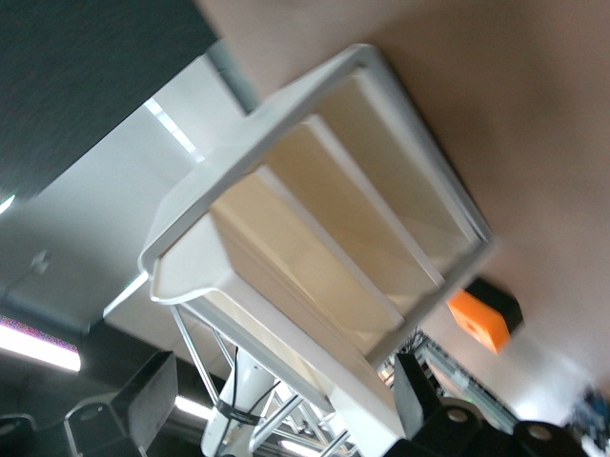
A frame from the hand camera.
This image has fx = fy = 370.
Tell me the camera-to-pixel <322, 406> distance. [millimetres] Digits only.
404

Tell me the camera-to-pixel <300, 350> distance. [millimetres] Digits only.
267

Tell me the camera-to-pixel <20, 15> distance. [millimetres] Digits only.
1939

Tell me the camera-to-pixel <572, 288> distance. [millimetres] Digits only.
391

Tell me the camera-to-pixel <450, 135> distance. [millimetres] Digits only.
364

